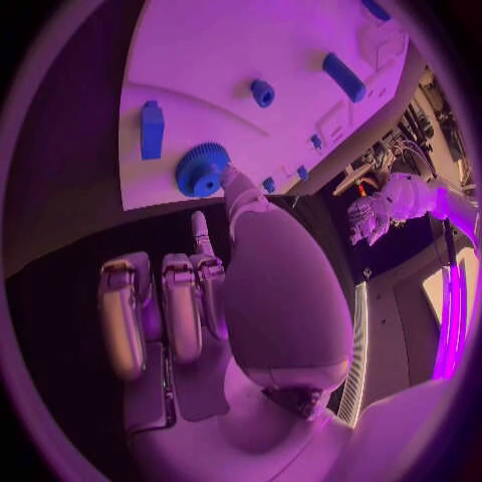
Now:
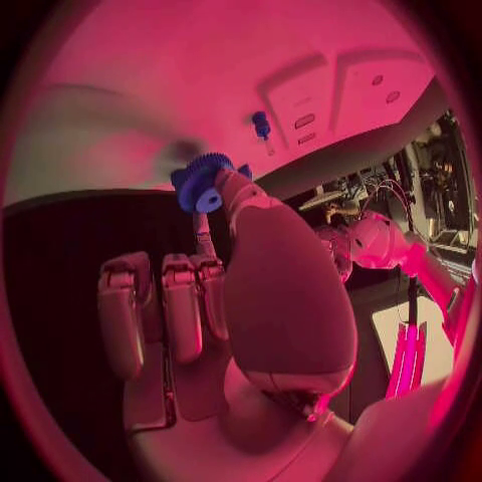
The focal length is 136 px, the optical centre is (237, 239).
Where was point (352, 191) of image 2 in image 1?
[379, 159]
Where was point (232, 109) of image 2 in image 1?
[303, 137]
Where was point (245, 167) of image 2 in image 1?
[301, 168]
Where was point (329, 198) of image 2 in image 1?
[360, 173]
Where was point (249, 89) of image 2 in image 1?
[312, 127]
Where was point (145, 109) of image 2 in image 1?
[270, 144]
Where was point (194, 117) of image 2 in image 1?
[287, 145]
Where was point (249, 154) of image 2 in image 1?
[305, 158]
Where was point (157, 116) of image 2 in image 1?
[273, 147]
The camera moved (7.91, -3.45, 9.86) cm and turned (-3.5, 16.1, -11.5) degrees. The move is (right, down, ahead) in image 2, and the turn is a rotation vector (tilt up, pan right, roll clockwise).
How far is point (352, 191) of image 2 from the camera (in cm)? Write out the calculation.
Match in image 1: (379, 159)
Lens distortion: too large to triangulate
Depth ≈ 102.3 cm
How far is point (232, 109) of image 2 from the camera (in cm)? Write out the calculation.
Match in image 1: (303, 137)
Lens distortion: too large to triangulate
Depth ≈ 9.1 cm
